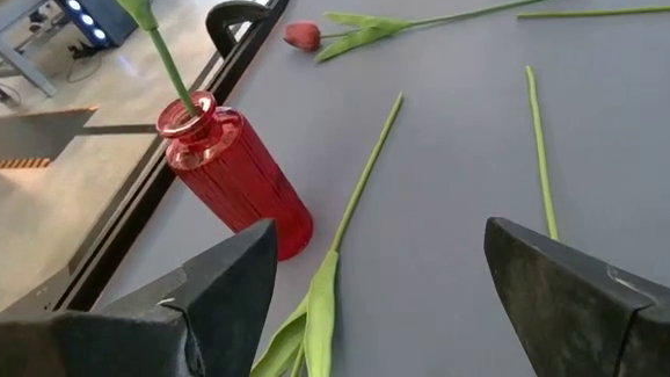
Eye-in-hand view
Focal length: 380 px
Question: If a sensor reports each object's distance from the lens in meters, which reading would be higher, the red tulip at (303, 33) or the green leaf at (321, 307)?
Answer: The red tulip

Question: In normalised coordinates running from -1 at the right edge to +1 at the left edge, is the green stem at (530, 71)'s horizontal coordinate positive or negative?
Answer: Negative

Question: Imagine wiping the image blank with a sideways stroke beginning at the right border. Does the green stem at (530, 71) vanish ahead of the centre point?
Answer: Yes

